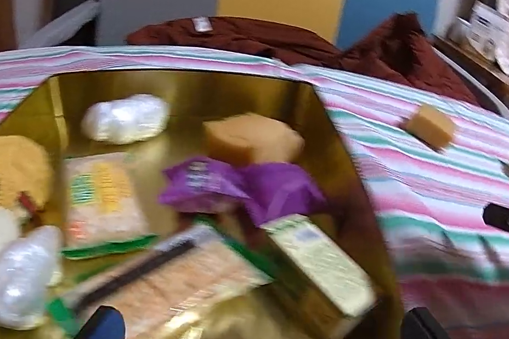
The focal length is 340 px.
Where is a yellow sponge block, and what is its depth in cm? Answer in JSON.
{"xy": [253, 141], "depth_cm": 25.6}
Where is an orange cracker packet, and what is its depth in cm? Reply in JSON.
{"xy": [102, 198], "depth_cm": 20.3}
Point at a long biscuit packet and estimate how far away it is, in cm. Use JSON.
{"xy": [176, 283], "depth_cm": 16.2}
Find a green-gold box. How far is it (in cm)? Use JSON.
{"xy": [319, 266], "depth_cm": 17.6}
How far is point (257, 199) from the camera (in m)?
0.228
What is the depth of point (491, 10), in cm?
96.6
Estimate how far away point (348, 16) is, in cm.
91.9
